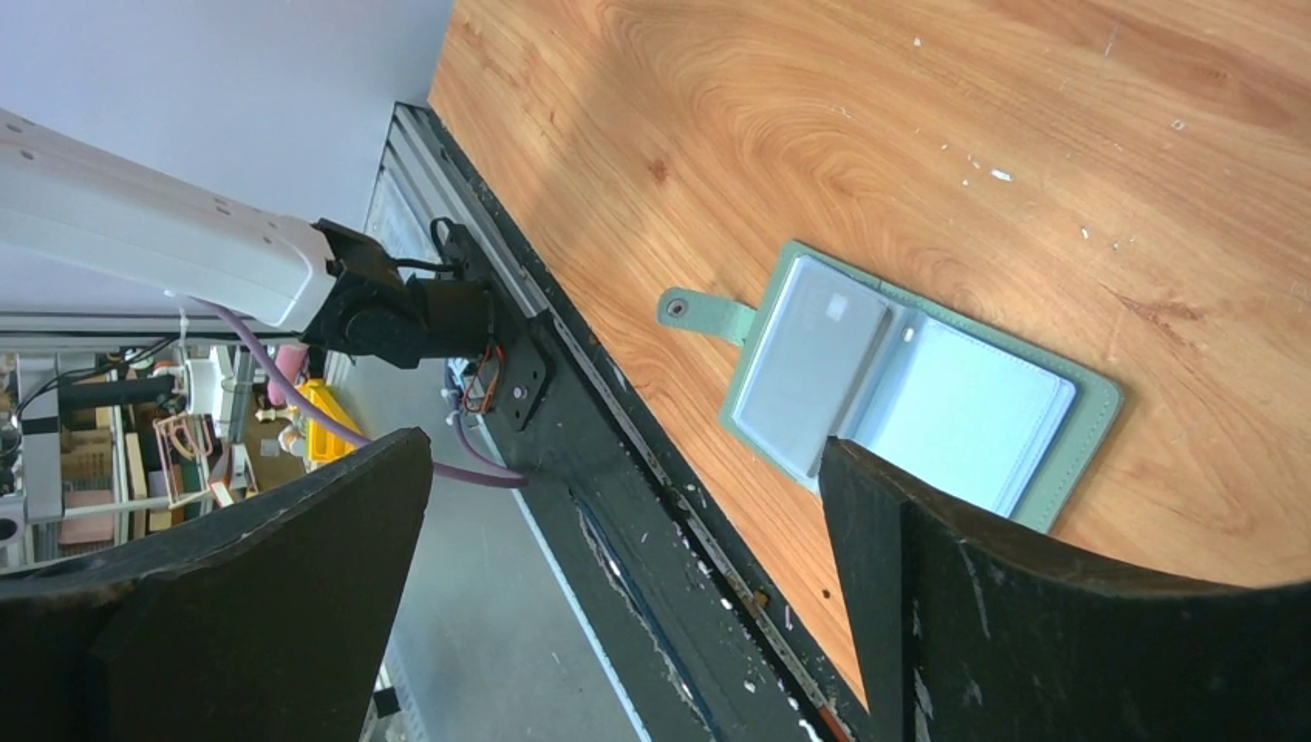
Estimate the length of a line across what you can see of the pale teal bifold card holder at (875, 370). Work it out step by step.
Actual span ≈ 19.3 cm
Edges: (660, 303), (1074, 483)
Span in the image = √((1074 - 660)² + (483 - 303)²) = 451 px
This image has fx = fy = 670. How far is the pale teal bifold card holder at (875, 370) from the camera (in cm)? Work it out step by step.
Distance = focal length · actual span / span in the image = 670 · 19.3 / 451 = 28.7 cm
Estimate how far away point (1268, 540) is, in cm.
19.6
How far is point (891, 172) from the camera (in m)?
0.28
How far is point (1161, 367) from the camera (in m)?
0.21
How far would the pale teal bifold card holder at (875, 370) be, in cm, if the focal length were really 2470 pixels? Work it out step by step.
Distance = focal length · actual span / span in the image = 2470 · 19.3 / 451 = 105.7 cm
